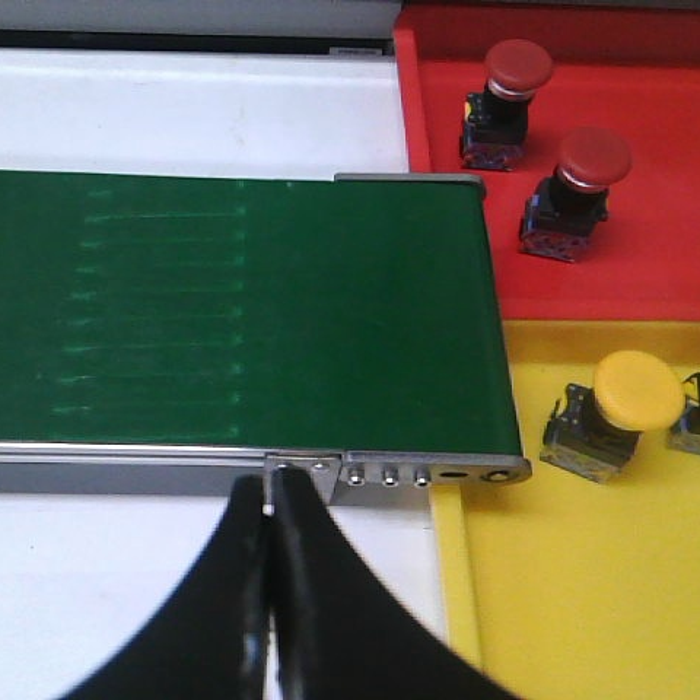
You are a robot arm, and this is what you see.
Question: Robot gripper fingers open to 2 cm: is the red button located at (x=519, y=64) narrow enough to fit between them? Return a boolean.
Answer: false

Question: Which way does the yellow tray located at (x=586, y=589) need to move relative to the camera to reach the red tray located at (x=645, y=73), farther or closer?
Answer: farther

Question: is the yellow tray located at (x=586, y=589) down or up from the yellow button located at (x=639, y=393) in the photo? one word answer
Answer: down

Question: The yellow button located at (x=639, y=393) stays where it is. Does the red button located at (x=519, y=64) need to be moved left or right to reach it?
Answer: right

